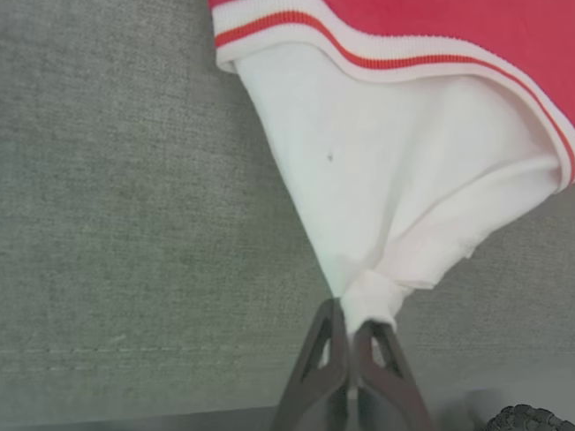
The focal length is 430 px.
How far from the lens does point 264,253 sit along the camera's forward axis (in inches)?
6.51

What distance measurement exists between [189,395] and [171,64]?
12.1 centimetres

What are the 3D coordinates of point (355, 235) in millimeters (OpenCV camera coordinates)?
(20, 6, 128)

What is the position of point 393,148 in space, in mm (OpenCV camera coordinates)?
(36, -23, 147)

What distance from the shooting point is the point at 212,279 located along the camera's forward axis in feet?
0.53

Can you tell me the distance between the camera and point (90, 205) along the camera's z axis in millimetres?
148

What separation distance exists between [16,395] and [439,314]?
6.32 inches

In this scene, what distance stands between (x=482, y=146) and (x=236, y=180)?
9.4 cm

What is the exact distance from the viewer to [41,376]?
152 mm

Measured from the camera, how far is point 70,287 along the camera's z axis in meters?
0.15

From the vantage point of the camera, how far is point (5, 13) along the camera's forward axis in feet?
0.47

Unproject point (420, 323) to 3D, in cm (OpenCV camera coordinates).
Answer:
(5.9, 4.8, 18.5)

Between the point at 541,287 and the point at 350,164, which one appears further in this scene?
the point at 541,287

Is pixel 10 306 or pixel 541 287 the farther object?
pixel 541 287

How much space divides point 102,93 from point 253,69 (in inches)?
1.90

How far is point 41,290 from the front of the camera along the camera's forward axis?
0.15m

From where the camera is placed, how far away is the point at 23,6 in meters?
0.14

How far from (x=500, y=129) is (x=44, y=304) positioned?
0.17 metres

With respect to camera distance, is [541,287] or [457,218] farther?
[541,287]

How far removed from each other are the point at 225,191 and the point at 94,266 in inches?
1.87

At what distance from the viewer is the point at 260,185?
0.530 feet
